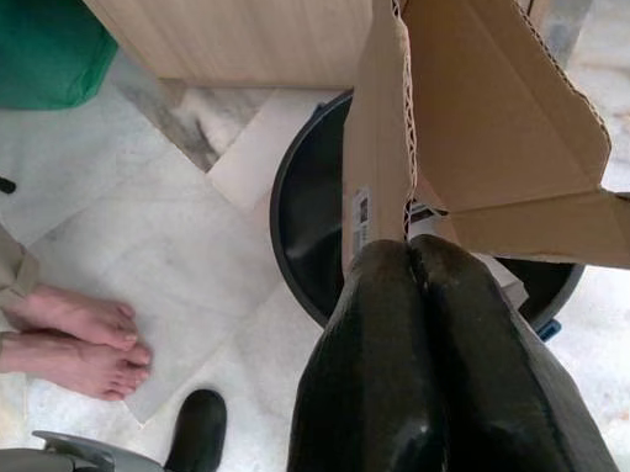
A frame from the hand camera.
camera range to the spot at pixel 259,118	849 millimeters
d(the spot at pixel 104,344, the spot at pixel 62,372)	65 millimeters
viewer distance to the spot at pixel 16,343	704 millimeters
viewer distance to the spot at pixel 32,245	864 millimeters
range the spot at pixel 8,258 to the spot at pixel 259,118	422 millimeters
the spot at pixel 291,17 depth (from camera)	613 millimeters
the spot at pixel 62,372 range from camera	718 millimeters
line length the spot at pixel 16,343 to the spot at pixel 291,17	570 millimeters
